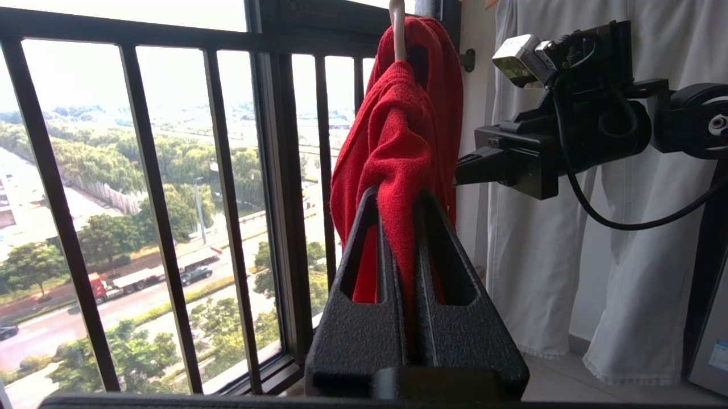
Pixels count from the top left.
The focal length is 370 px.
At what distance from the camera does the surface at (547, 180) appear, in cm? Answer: That's 34.4 centimetres.
